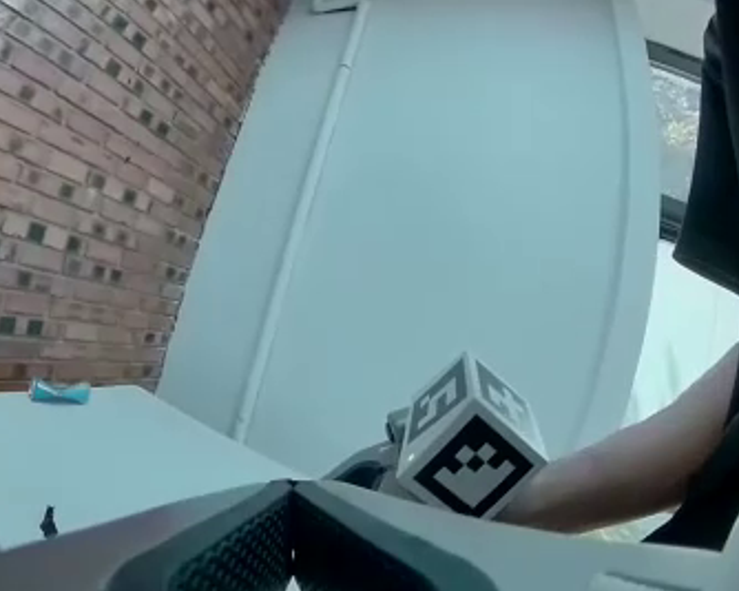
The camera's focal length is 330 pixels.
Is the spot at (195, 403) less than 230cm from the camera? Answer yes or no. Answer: yes
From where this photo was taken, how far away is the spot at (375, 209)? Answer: The camera is 101.0cm from the spot at (375, 209).
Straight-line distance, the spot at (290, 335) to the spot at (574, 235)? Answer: About 85.1cm apart.
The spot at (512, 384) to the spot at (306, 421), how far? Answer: Roughly 58.1cm in a straight line.
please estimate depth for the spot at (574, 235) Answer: The depth is 88.1cm.
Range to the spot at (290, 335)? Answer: Roughly 98.5cm from the viewpoint.
